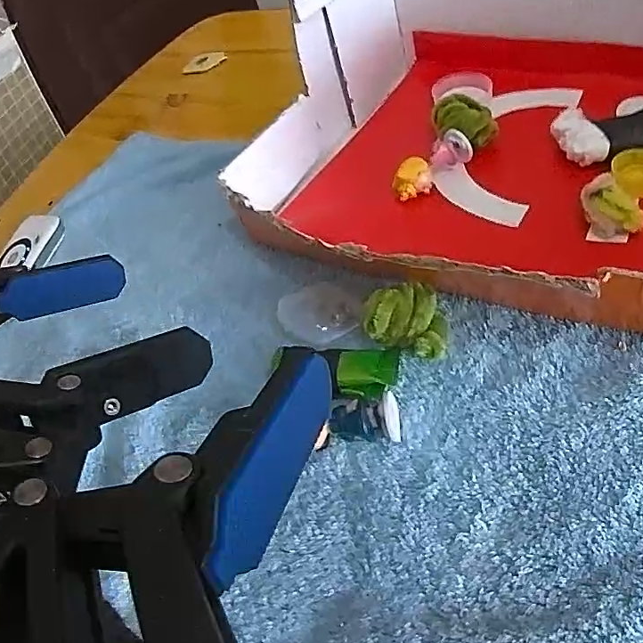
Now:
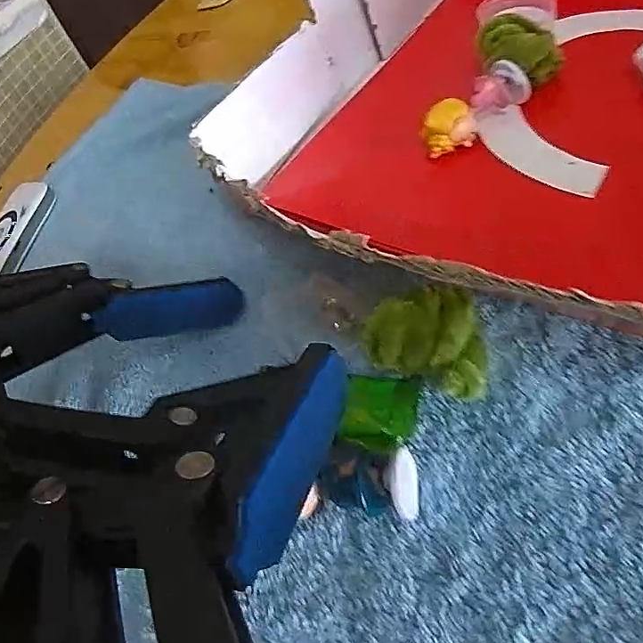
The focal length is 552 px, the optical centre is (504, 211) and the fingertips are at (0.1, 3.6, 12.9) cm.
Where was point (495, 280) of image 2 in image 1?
[454, 264]
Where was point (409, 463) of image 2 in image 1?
[394, 404]
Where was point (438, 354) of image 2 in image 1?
[413, 327]
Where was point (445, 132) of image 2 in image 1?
[411, 181]
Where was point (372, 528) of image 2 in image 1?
[367, 454]
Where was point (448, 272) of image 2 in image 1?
[423, 262]
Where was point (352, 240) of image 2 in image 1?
[354, 247]
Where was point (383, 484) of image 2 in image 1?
[377, 417]
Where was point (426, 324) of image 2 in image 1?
[406, 305]
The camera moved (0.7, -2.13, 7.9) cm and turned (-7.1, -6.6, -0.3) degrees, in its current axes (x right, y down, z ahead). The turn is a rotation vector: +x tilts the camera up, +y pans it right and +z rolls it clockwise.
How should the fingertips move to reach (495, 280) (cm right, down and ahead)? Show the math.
Same point in image 1: (454, 264)
Lens distortion: small
Without the rotation = (454, 264) rotated by (7.1, 6.6, 0.3) degrees = (518, 195)
Disparity in y = 195 - 280 = -85 px
Pixels from centre = 195 - 211 = -16 px
Depth = (focal length · move down - pixels from centre · move ahead) / disparity = (552 · (-2.13) - (-16) · 7.9) / (-85) = (-1175.76 - (-126.4)) / (-85) = -1049.36 / (-85) = 12.3 cm
Right of the camera = (x - centre x) · depth / focal length = (495 - 504) · 12.3 / 552 = -0.2 cm
Down from the camera = (y - centre y) · depth / focal length = (280 - 211) · 12.3 / 552 = 1.5 cm
From the fingertips = (right, down, depth) - fingertips = (-0.2, 1.5, 12.3) - (0.1, 3.6, 12.9) = (-0.3, -2.1, -0.6) cm
If I closed now, would that point be between the fingertips? no
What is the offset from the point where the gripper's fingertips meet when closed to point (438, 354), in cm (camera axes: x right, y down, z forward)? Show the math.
Same point in image 1: (413, 327)
Lens distortion: small
Without the rotation = (413, 327) rotated by (7.1, 6.6, 0.3) degrees = (478, 256)
Disparity in y = 256 - 354 = -98 px
Pixels from centre = 256 - 211 = 45 px
Depth = (focal length · move down - pixels from centre · move ahead) / disparity = (552 · (-2.13) - 45 · 7.9) / (-98) = (-1175.76 - 355.5) / (-98) = -1531.26 / (-98) = 15.6 cm
Right of the camera = (x - centre x) · depth / focal length = (438 - 504) · 15.6 / 552 = -1.9 cm
Down from the camera = (y - centre y) · depth / focal length = (354 - 211) · 15.6 / 552 = 4.0 cm
From the fingertips = (right, down, depth) - fingertips = (-1.9, 4.0, 15.6) - (0.1, 3.6, 12.9) = (-2.0, 0.4, 2.7) cm
If I closed now, would that point be between the fingertips? no
